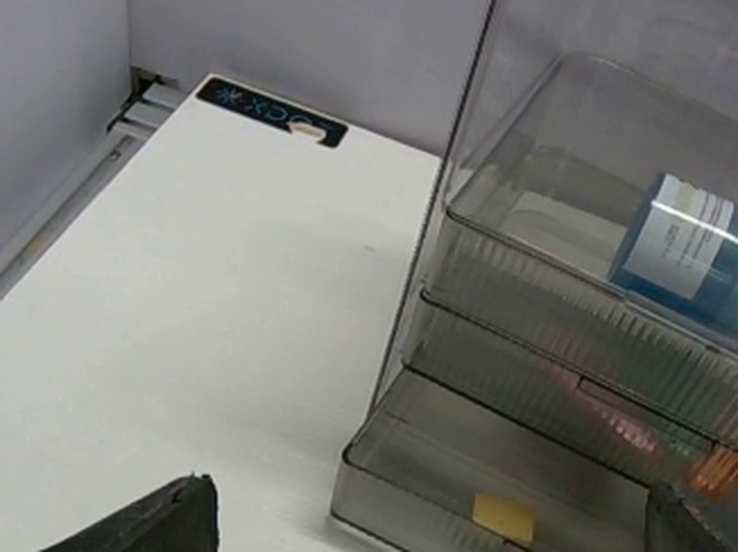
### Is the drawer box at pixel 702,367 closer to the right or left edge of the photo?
right

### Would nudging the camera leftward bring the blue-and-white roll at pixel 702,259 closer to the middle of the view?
no

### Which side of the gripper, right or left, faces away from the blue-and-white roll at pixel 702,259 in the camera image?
left

